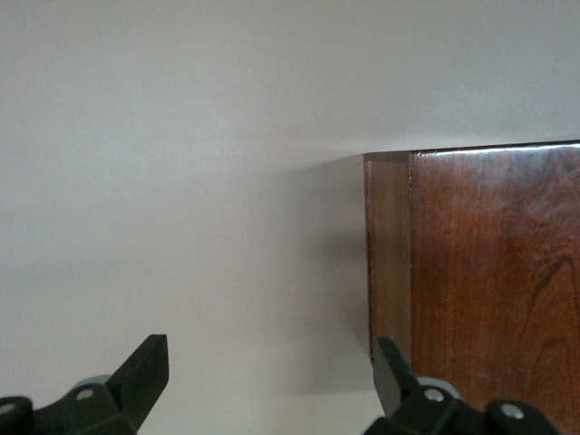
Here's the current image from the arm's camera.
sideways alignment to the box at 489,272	Right: 0.210 m.
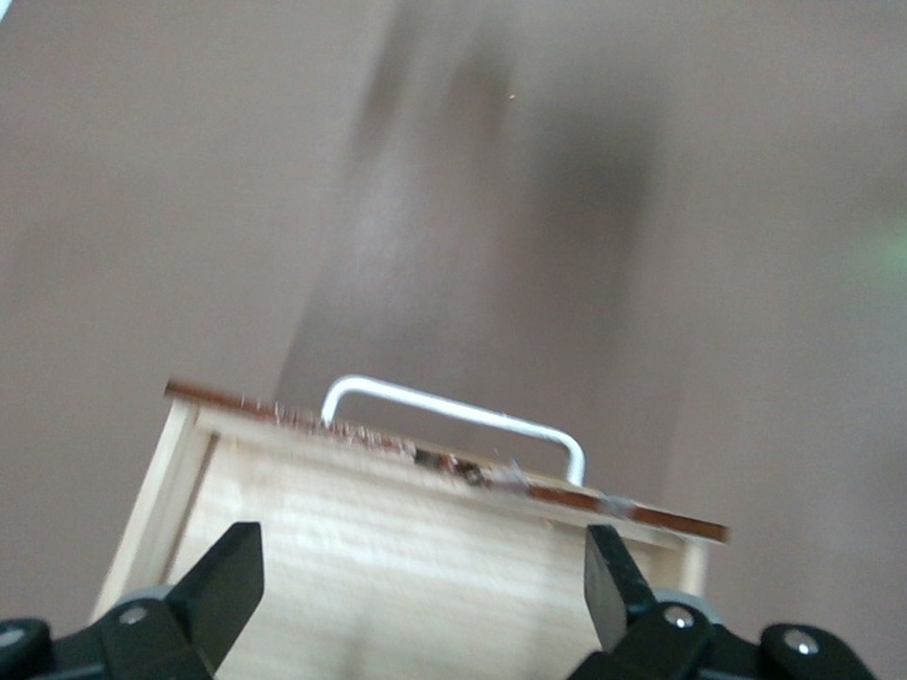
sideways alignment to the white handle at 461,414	Right: 0.013 m.
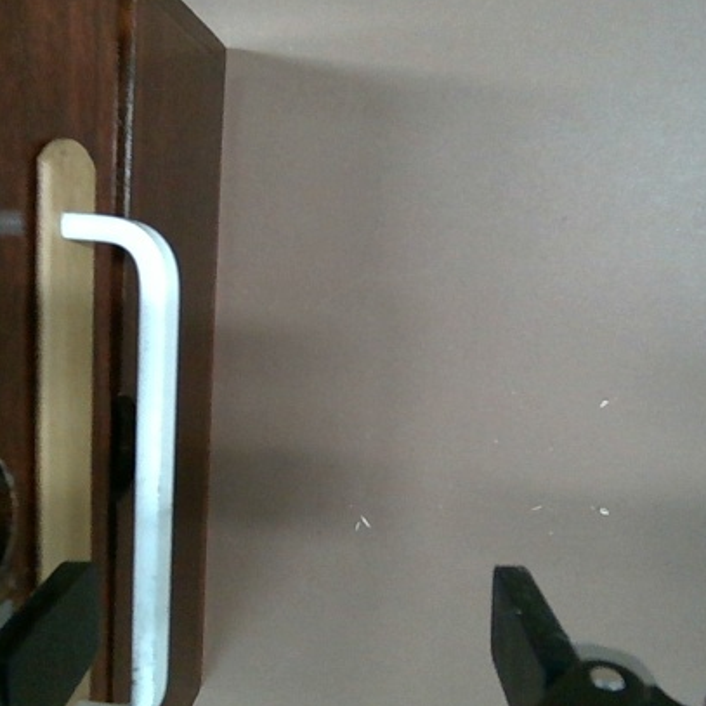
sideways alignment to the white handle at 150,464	Left: 0.044 m.
